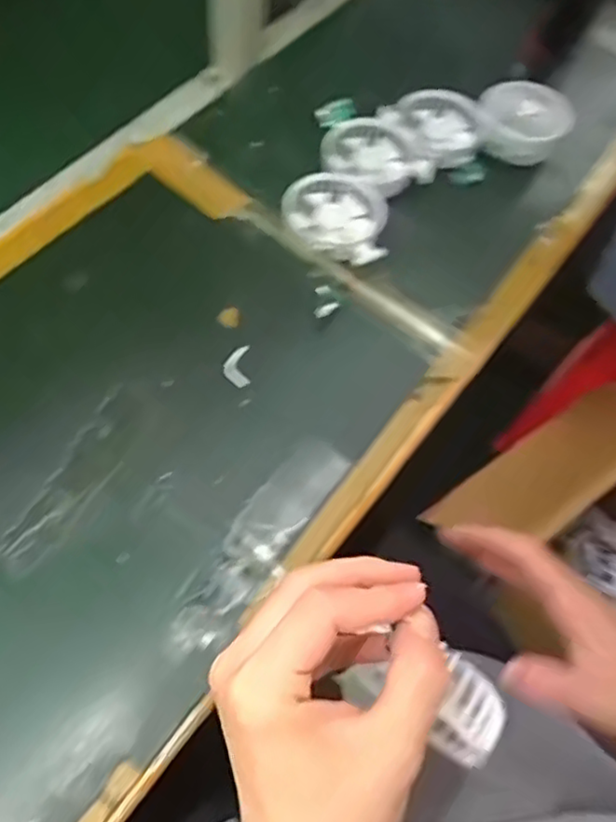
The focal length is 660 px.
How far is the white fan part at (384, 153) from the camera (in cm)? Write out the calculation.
Endpoints: (326, 133), (431, 181)
Real span: about 11.6 cm
Apparent span = sqrt((431 - 326)^2 + (181 - 133)^2) = 115 px
Depth = focal length * real span / apparent span = 660 * 11.6 / 115 = 66.6 cm
